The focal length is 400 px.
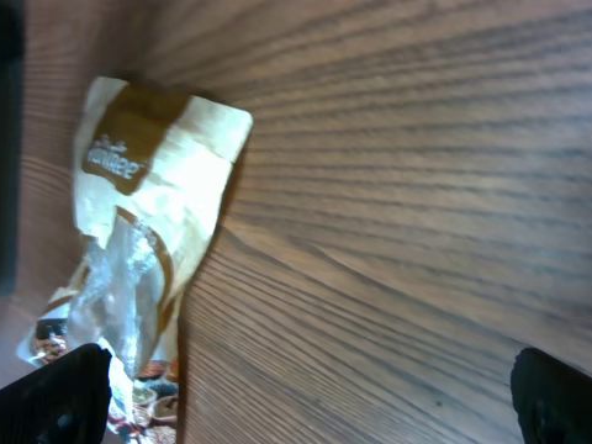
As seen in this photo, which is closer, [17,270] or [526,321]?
[526,321]

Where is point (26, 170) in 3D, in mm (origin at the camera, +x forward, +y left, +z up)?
(426, 276, 53)

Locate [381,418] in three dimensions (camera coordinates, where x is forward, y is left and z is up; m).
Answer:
(0.165, -0.036, -0.082)

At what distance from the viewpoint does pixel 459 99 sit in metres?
0.138

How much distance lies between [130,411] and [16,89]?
35.5 cm

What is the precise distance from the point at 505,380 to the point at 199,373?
17.8 centimetres

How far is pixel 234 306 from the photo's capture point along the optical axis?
223 millimetres

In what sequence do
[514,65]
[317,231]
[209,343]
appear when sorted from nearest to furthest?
[514,65] → [317,231] → [209,343]

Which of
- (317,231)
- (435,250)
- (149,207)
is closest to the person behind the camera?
(435,250)

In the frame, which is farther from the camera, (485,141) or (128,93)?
(128,93)

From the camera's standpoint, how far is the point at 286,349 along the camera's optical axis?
0.650 ft

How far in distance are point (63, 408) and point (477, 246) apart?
0.126 meters

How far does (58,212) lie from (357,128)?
0.321 metres

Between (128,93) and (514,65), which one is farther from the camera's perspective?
(128,93)

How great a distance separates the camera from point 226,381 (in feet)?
0.756

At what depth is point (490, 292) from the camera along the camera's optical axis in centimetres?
13.4

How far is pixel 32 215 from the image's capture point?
421 mm

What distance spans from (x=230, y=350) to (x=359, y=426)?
8.6 centimetres

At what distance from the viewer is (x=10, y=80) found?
0.415m

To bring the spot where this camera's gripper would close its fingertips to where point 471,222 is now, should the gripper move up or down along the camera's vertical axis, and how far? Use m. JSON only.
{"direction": "up", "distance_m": 0.034}

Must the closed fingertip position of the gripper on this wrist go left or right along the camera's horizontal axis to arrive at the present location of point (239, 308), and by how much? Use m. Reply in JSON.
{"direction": "left", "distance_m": 0.036}

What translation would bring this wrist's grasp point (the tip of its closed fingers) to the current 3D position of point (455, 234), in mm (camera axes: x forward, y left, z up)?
(46, -52, 30)

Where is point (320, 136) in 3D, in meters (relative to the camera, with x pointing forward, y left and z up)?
(0.179, -0.011, 0.038)

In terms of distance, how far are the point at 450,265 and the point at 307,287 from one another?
70mm

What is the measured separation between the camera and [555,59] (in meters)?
0.118

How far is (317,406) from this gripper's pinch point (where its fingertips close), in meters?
0.106

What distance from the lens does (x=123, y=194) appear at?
0.224m
